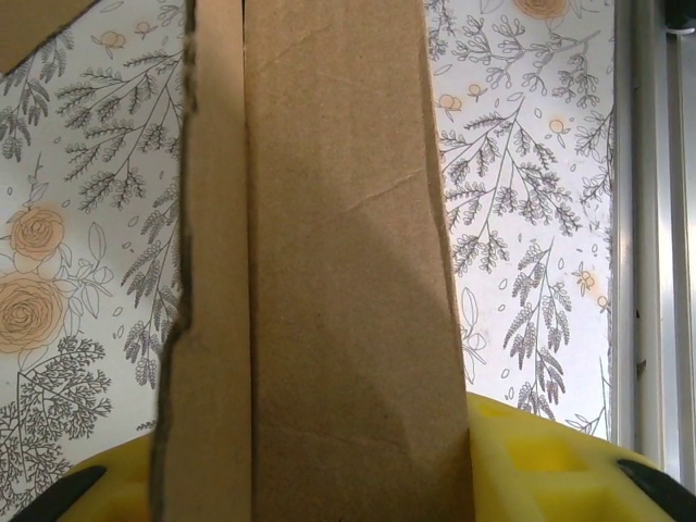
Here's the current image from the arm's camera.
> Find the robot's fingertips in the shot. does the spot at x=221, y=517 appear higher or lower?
lower
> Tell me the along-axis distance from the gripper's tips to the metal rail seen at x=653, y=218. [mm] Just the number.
167
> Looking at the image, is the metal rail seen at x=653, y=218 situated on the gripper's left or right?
right
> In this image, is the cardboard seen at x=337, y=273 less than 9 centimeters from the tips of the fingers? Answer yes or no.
yes
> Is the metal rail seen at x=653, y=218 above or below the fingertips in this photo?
above
